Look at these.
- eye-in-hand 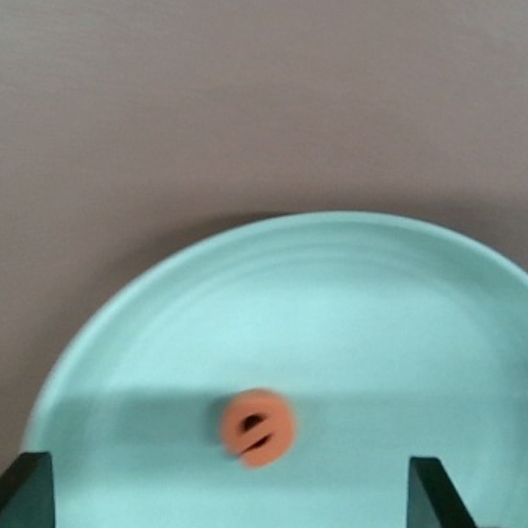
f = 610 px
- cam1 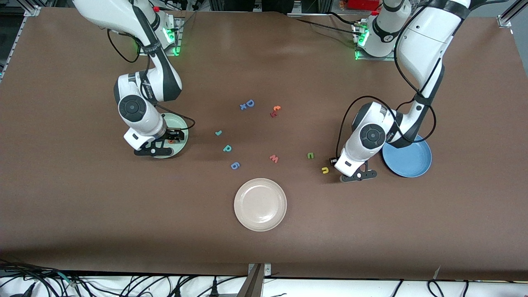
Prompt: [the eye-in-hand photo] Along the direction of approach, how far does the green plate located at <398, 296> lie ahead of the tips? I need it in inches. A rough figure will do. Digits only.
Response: 2

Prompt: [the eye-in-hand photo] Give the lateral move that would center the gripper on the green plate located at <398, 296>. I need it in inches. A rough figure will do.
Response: 2 right

